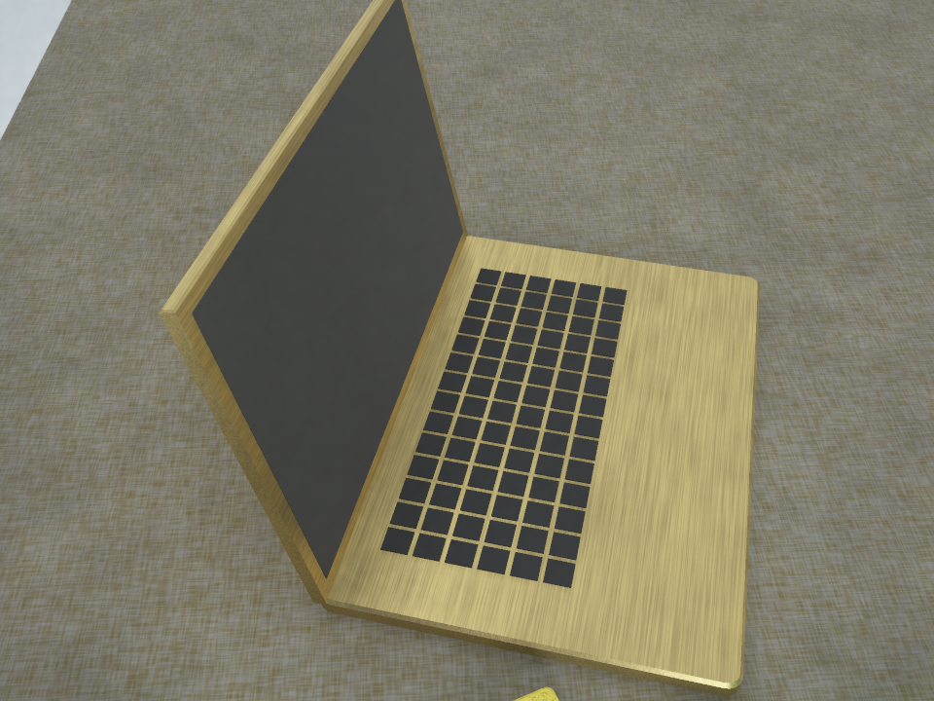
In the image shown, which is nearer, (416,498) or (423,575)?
(423,575)

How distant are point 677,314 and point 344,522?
0.296m

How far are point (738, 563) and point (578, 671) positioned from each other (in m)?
0.114

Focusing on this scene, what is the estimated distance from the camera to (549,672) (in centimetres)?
54.6

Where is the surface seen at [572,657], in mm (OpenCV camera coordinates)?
(56, 163, 543)

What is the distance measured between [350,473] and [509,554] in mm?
103

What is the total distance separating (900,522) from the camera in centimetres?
61.8

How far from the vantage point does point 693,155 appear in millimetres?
909

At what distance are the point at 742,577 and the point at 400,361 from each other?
25.1 cm

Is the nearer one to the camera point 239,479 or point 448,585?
point 448,585

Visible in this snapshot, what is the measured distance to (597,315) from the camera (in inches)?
28.94

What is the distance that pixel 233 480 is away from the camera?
0.640 m

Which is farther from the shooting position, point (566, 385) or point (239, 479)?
point (566, 385)

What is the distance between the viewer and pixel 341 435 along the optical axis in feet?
1.908

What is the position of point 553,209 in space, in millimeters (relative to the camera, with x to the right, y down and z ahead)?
(72, -117, 849)

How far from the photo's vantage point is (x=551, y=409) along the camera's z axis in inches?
26.31

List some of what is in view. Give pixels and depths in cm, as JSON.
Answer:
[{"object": "laptop", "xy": [475, 397], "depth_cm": 67.4}]

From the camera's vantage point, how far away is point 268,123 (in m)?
0.946
